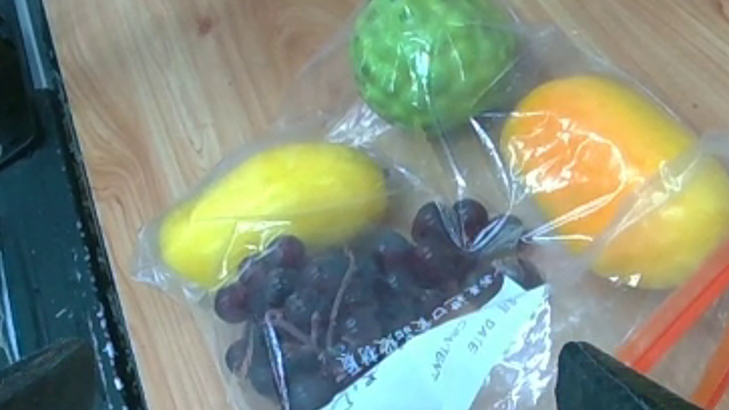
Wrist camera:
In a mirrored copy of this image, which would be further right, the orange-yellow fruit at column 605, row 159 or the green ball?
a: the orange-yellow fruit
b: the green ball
b
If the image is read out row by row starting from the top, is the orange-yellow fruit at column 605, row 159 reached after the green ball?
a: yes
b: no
a
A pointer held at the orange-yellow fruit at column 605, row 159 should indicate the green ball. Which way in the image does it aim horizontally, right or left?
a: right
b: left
b
